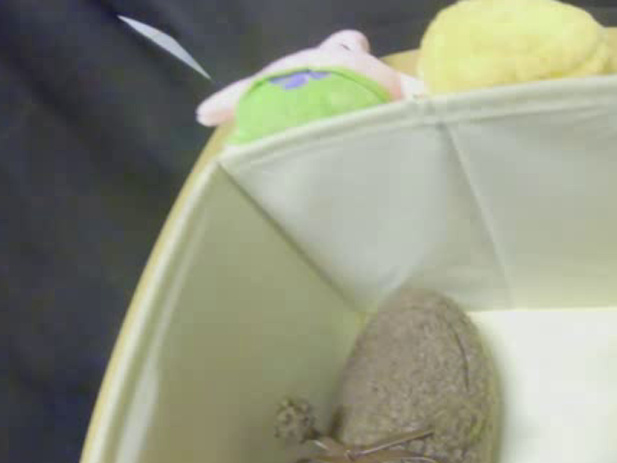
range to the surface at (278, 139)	0.19 meters
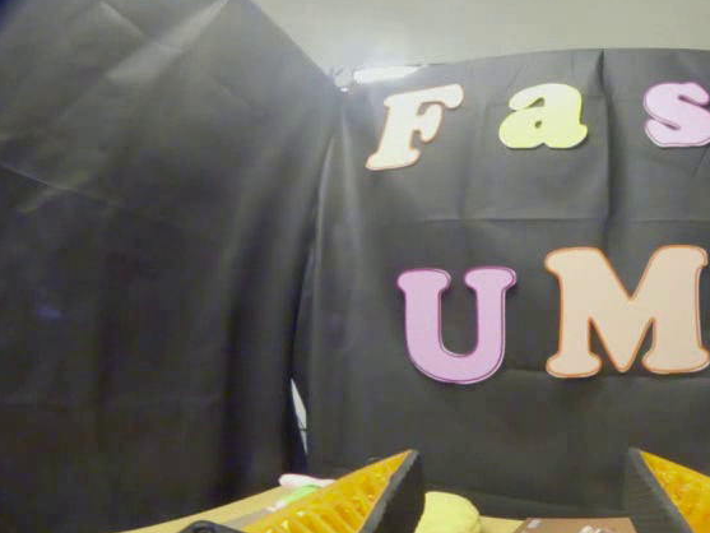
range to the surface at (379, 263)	1.18 meters
